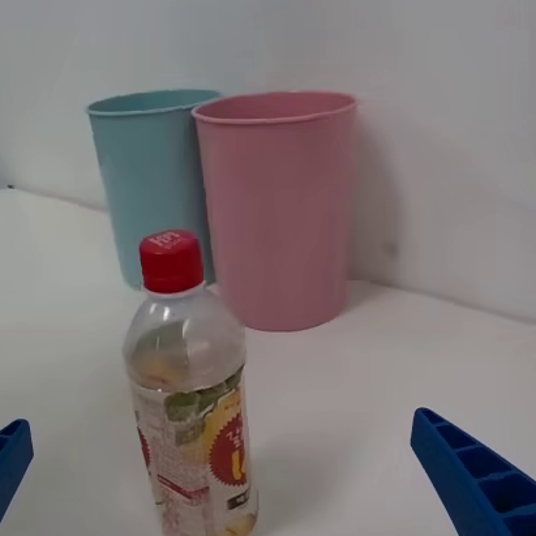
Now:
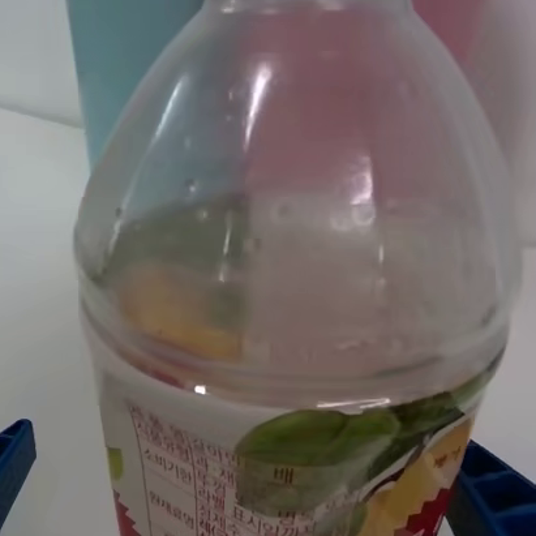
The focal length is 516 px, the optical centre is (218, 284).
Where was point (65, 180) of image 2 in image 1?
[100, 261]
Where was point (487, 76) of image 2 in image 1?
[374, 184]
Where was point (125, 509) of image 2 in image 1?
[141, 431]
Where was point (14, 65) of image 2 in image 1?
[54, 165]
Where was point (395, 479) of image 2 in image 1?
[211, 412]
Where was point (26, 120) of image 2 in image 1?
[65, 206]
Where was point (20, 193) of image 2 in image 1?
[69, 274]
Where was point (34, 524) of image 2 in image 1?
[102, 471]
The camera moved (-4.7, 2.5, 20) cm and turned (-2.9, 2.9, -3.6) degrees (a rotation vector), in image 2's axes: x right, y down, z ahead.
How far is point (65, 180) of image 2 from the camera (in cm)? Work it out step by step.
Same point in image 1: (100, 261)
Lens distortion: small
Without the rotation = (100, 261) rotated by (2.9, -2.9, 3.6) degrees = (74, 226)
Disparity in y = 226 - 180 = 46 px
Pixels from centre = 226 - 284 = -58 px
Depth = (focal length · move down - pixels from centre · move ahead) / disparity = (516 · 2.5 - (-58) · 20) / 46 = (1290 - (-1160)) / 46 = 2450 / 46 = 53.3 cm
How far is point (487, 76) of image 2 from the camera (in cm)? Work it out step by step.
Same point in image 1: (374, 184)
Lens distortion: small
Without the rotation = (374, 184) rotated by (2.9, -2.9, 3.6) degrees = (354, 167)
Disparity in x = 354 - 487 = -133 px
Pixels from centre = 354 - 218 = 136 px
Depth = (focal length · move right - pixels from centre · move ahead) / disparity = (516 · (-4.7) - 136 · 20) / (-133) = (-2425.2 - 2720) / (-133) = -5145.2 / (-133) = 38.7 cm
